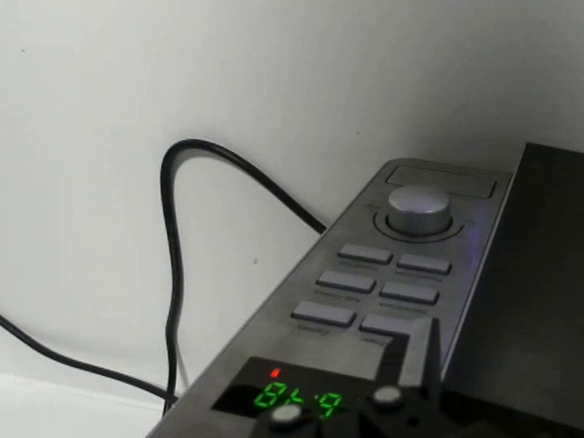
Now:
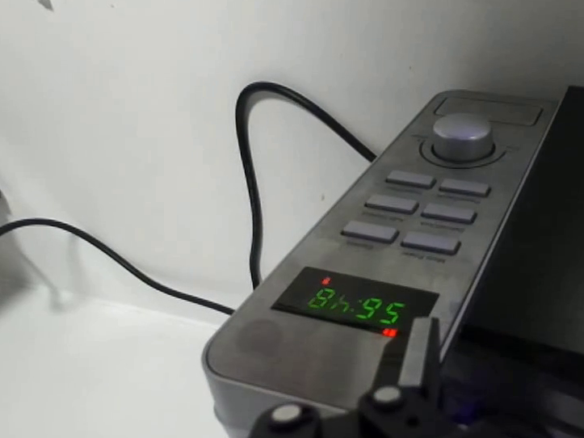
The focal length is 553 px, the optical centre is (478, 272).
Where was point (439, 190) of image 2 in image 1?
[397, 266]
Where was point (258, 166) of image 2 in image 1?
[182, 227]
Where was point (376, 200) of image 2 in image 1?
[328, 277]
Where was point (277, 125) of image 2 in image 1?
[207, 186]
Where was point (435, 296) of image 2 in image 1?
hidden
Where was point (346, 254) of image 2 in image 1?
[298, 341]
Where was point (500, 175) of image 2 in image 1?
[460, 251]
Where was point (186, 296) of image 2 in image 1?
[88, 367]
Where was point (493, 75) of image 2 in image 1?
[445, 145]
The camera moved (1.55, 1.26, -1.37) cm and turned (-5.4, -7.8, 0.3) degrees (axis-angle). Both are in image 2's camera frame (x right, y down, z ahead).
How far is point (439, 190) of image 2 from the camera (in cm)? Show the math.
Match in image 1: (397, 266)
Lens distortion: small
Without the rotation = (397, 266) rotated by (5.4, 7.8, -0.3) degrees = (473, 214)
Shift in x = 473 − 439 = 34 px
Pixels from centre = 473 − 478 = -5 px
Depth = (focal length × move right − pixels from centre × move ahead) / shift = (553 × 1.55 − (-5) × (-1.37)) / 34 = (857.15 − 6.85) / 34 = 850.3 / 34 = 25.0 cm
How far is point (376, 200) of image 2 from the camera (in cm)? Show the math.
Match in image 1: (328, 277)
Lens distortion: small
Without the rotation = (328, 277) rotated by (5.4, 7.8, -0.3) degrees = (406, 226)
Shift in x = 406 − 376 = 30 px
Pixels from centre = 406 − 478 = -72 px
Depth = (focal length × move right − pixels from centre × move ahead) / shift = (553 × 1.55 − (-72) × (-1.37)) / 30 = (857.15 − 98.64) / 30 = 758.51 / 30 = 25.3 cm
